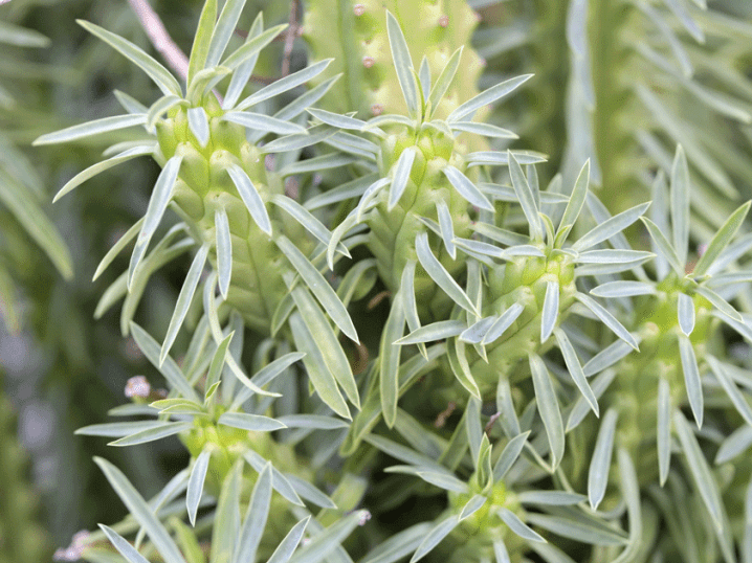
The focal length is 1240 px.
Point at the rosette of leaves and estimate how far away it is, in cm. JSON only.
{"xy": [527, 300], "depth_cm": 42.7}
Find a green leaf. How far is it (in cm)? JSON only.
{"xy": [148, 523], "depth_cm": 38.4}
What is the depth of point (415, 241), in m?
0.436
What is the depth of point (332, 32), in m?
0.463
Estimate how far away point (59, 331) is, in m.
0.598
